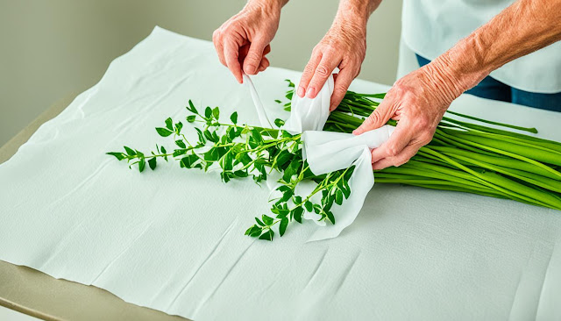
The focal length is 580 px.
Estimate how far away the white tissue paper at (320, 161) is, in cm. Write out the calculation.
Edges: (330, 76), (330, 238)
Physical span ≈ 29.2 cm
Span in the image = 238 − 76 = 162 px
Depth = focal length × physical span / span in the image = 580 × 29.2 / 162 = 104.5 cm
